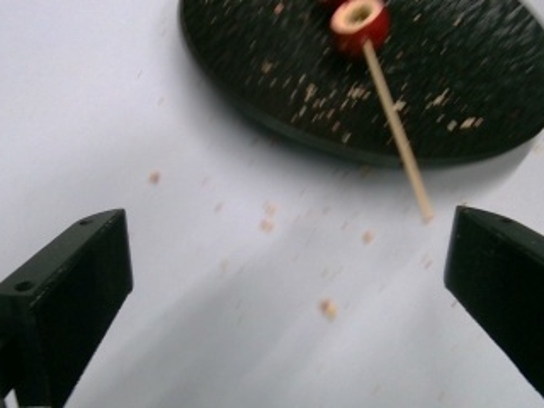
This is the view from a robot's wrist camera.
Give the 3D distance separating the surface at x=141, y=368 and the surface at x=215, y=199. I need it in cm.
Estimated: 7.2 cm.
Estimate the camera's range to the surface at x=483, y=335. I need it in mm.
The camera is 145 mm from the surface at x=483, y=335.
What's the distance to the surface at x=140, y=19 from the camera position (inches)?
Looks like 8.6 in.
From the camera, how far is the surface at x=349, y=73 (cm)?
Estimated at 20.2 cm.
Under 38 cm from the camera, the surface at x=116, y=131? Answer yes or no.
Yes
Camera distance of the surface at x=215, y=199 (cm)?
Close to 16.1 cm.
